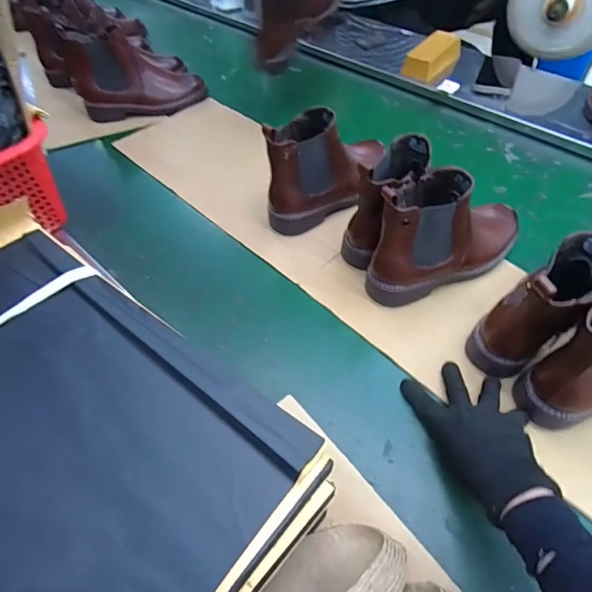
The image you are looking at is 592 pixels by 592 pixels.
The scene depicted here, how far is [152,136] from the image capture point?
2.872ft

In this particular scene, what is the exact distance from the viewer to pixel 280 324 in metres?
0.545

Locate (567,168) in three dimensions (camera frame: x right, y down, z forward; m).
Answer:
(0.483, -0.227, 0.722)

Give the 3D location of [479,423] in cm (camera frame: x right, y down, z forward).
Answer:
(17.7, 12.3, 39.0)

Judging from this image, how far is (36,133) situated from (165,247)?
0.219 metres

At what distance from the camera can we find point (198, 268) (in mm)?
605

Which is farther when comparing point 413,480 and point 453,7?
point 453,7

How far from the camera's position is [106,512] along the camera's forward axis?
0.259 meters

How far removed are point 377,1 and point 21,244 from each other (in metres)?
1.191

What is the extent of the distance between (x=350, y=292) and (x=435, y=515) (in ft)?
0.944

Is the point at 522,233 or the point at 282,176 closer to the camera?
the point at 282,176

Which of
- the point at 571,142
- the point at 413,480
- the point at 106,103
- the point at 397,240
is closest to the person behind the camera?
the point at 413,480

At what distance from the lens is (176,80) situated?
862 millimetres

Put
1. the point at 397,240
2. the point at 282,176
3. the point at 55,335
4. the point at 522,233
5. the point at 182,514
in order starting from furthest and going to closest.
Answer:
the point at 522,233 → the point at 282,176 → the point at 397,240 → the point at 55,335 → the point at 182,514

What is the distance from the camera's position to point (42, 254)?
1.334 ft

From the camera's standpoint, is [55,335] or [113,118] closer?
[55,335]

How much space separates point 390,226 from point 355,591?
0.353m

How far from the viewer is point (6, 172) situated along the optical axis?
1.665 feet

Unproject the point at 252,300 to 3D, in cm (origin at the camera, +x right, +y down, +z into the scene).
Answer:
(-6.2, 0.7, 56.7)

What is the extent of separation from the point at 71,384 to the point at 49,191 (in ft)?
1.300

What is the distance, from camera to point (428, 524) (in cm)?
39.6

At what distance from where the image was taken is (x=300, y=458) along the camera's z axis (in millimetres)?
266

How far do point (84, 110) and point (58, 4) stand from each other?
0.801ft
